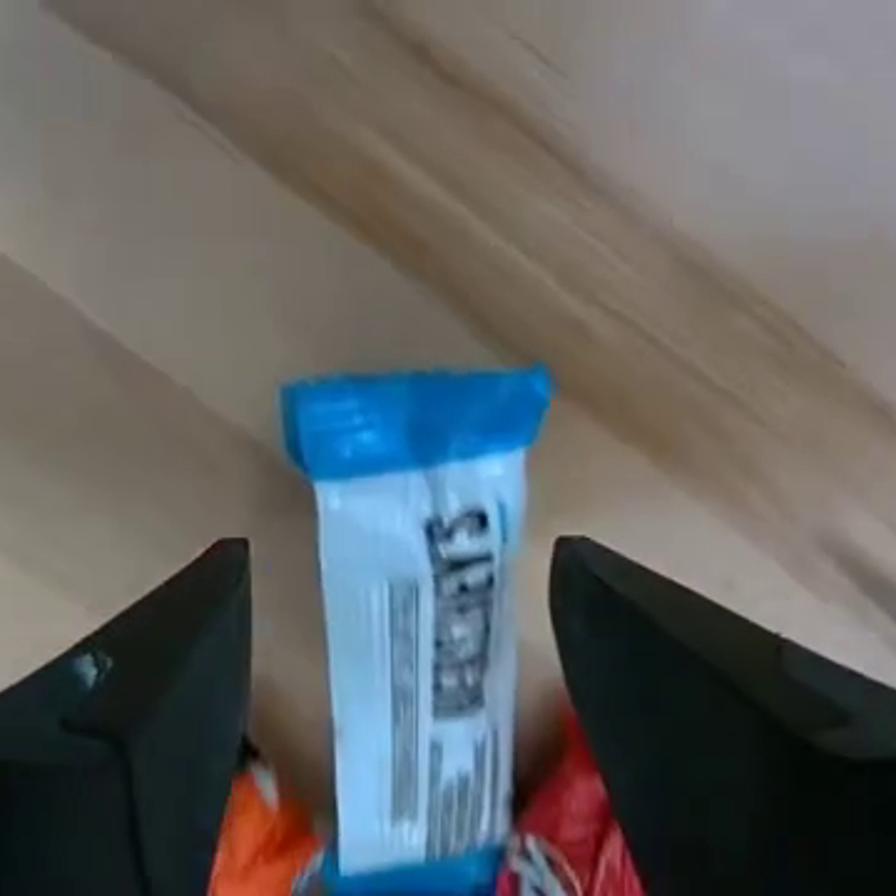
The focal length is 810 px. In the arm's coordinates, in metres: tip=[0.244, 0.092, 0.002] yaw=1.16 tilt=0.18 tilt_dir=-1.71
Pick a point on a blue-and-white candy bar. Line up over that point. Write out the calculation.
Blue-and-white candy bar: at (419, 633)
Where the gripper would land: (425, 579)
Gap right in the image ≈ 0.000 m
Gap up in the image ≈ -0.001 m
Image right, in the arm's axes = (cos(yaw), sin(yaw)) = (cos(1.16), sin(1.16)) = (0.399, 0.917)
Image up, in the arm's axes = (-sin(yaw), cos(yaw)) = (-0.917, 0.399)
Move = gap right · image right + gap up · image up = 0.000 · (0.399, 0.917) + (-0.001) · (-0.917, 0.399) = (0.001, 0.000) m
Goal = tip + move = (0.244, 0.092) + (0.001, 0.000) = (0.245, 0.092) m
Distance to move = √(0.001² + 0.000²) = 0.001 m
Lined up to begin with (within 0.02 m)? 0.001 < 0.02, so yes
